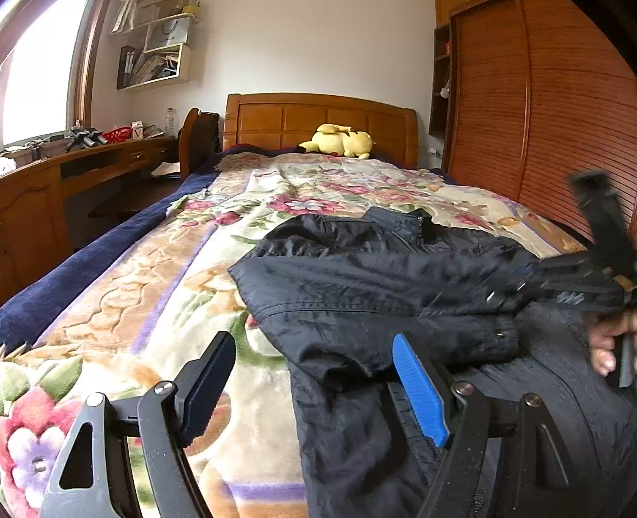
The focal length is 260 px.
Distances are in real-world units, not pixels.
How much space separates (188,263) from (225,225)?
6.64 inches

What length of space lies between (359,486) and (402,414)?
76 mm

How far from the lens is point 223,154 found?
1.36 m

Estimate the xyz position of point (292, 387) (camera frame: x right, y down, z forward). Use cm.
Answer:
(-2.1, 10.4, 19.2)

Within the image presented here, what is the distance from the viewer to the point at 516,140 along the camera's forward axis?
3.045ft

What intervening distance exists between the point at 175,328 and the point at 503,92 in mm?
1669

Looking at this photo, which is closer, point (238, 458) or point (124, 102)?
point (238, 458)

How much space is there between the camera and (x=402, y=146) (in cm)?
176.5

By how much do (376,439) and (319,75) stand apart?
1971 mm

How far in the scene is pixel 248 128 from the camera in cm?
151.5

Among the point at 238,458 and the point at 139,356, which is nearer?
the point at 238,458

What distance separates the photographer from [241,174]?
3.592ft

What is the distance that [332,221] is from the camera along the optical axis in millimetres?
471

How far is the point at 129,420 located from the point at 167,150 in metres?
1.81

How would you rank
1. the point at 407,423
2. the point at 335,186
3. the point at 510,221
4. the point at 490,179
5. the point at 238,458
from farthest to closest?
the point at 490,179
the point at 335,186
the point at 510,221
the point at 407,423
the point at 238,458

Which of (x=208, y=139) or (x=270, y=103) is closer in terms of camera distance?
(x=208, y=139)

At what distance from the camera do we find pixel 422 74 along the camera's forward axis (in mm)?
1568

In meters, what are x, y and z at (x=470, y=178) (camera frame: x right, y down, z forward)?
(0.934, -0.503, 1.353)

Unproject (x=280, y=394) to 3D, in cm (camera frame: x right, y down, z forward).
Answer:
(-3.0, 10.9, 18.8)

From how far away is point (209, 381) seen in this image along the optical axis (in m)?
0.08

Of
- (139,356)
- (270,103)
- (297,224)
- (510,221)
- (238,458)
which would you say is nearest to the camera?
(238,458)

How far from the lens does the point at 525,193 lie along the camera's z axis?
36.59 inches

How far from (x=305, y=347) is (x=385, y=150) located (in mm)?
1848
